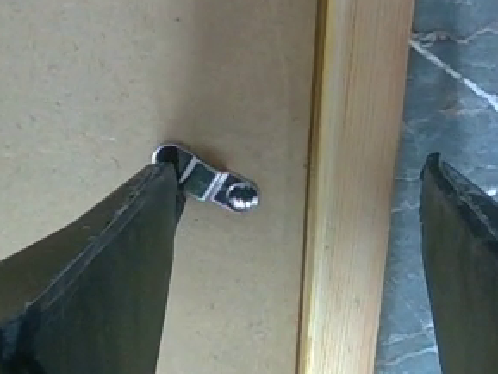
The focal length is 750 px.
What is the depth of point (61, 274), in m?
0.09
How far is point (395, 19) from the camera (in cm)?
14.4
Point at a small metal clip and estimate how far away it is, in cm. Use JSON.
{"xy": [219, 187], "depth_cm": 16.4}
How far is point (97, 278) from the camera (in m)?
0.09
